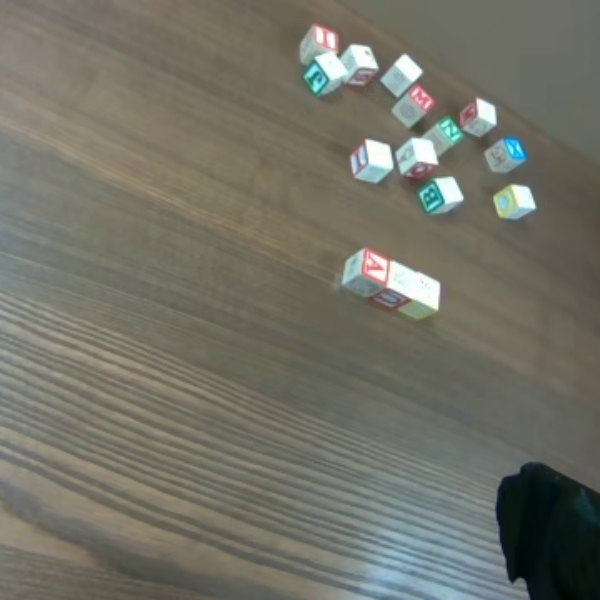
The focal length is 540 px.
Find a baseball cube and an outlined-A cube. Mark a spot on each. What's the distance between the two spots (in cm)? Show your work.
Baseball cube: pixel (322, 39), depth ~ 57.3 cm
Outlined-A cube: pixel (370, 159), depth ~ 54.0 cm
Gap in the image plane ~ 14.4 cm
Depth gap = 57.3 - 54.0 = 3.3 cm
Total distance = sqrt(gap in the image plane**2 + depth gap**2) = sqrt(14.4**2 + 3.3**2) = 14.8 cm
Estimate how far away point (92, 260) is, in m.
0.411
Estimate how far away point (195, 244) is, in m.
0.454
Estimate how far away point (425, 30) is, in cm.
67.8
